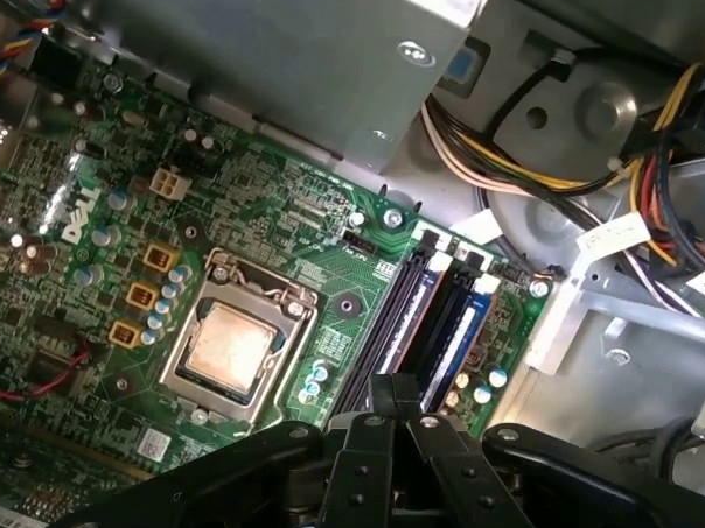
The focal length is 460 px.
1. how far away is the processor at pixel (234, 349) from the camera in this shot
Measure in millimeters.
200 mm
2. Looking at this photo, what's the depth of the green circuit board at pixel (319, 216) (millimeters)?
201 mm
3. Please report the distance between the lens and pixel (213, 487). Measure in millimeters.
90 mm
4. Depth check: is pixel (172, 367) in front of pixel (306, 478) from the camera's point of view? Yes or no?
No
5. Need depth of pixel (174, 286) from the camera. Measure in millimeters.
199 mm
